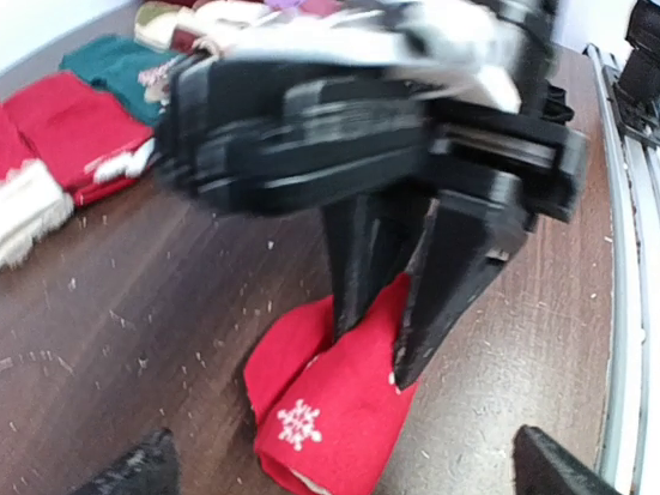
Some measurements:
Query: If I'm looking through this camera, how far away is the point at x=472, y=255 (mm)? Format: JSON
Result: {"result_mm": 113}
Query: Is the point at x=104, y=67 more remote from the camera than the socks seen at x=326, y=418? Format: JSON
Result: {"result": true}
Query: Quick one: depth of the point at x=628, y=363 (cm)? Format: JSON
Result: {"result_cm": 17.5}
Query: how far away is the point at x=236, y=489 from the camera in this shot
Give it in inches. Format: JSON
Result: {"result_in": 5.5}
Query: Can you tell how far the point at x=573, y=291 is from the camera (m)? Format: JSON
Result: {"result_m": 0.206}
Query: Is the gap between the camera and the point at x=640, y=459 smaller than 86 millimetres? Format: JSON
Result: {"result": false}
